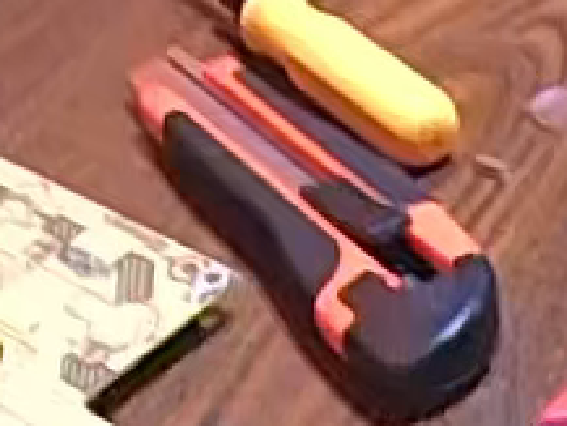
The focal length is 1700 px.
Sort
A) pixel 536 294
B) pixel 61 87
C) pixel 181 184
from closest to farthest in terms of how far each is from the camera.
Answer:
pixel 536 294 < pixel 181 184 < pixel 61 87

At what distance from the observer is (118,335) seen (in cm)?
37.3

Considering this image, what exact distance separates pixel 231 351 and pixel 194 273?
0.021 m

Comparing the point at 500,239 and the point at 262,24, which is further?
the point at 262,24

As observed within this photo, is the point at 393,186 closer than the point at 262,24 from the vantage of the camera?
Yes

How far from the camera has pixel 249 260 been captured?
0.394m

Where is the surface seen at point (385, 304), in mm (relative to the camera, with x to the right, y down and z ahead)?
(21, 19, 357)

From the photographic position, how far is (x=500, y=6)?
471mm

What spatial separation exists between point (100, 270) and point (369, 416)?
0.076 m

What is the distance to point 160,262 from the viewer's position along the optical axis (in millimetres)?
391

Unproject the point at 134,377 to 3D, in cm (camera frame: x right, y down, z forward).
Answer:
(-3.2, 3.6, 37.2)

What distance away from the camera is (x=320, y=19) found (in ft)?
1.486

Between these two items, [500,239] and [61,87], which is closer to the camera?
[500,239]

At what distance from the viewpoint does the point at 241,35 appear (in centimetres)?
48.2

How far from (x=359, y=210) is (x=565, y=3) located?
0.124 m

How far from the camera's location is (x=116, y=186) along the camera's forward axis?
43.2cm

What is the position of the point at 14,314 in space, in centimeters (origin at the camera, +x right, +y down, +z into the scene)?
(-6.0, 2.3, 38.5)

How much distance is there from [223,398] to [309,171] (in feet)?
0.225

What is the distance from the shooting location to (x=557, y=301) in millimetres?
375

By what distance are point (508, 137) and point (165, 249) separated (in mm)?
93

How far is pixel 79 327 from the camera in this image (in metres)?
0.377

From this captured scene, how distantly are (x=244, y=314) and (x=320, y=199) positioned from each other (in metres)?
0.033

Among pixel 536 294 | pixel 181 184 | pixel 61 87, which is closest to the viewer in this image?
pixel 536 294
